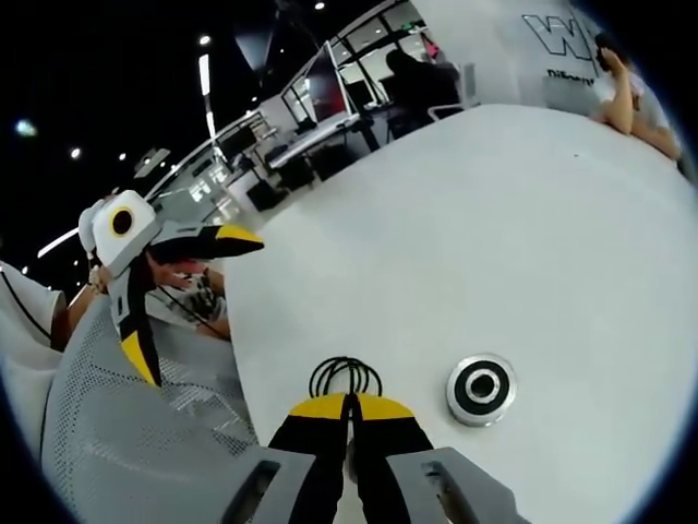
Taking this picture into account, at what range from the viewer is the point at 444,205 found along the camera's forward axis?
257 mm

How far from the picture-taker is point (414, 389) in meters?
0.134

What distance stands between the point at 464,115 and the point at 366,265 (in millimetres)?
770

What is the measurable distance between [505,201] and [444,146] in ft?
0.890

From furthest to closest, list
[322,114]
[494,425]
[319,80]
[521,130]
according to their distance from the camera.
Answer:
[322,114]
[319,80]
[521,130]
[494,425]

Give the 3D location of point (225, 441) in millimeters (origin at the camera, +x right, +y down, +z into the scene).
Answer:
(-114, 147, 146)

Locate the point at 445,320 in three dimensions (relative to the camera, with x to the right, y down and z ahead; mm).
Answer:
(69, 31, 159)

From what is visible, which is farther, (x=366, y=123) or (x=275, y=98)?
(x=275, y=98)

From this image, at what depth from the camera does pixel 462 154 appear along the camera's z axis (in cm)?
34.8

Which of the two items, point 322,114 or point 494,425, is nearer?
point 494,425

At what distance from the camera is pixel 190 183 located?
3.725 meters

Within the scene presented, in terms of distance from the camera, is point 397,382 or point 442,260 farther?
point 442,260

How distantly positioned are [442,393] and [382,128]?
2.108 metres

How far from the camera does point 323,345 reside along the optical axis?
191 millimetres

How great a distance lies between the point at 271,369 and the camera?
194mm

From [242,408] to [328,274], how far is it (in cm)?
17.5

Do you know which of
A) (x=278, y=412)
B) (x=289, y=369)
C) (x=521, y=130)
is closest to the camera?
(x=278, y=412)

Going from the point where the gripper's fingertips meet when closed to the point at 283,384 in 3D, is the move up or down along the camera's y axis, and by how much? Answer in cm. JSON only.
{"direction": "down", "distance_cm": 3.0}

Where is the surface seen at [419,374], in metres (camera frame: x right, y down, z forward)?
(0.045, 0.064, 0.139)

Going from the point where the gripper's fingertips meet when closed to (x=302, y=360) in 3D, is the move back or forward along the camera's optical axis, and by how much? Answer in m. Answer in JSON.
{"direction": "forward", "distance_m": 0.062}

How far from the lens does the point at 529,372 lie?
4.07 inches

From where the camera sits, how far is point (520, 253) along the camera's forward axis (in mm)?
164

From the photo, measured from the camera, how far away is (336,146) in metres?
1.923

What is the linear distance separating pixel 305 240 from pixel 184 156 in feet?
17.133

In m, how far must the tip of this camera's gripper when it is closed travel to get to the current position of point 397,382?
0.033

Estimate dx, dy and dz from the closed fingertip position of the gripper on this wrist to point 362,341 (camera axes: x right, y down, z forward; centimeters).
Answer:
(0.5, -1.2, 5.3)

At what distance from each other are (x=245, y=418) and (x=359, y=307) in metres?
0.159
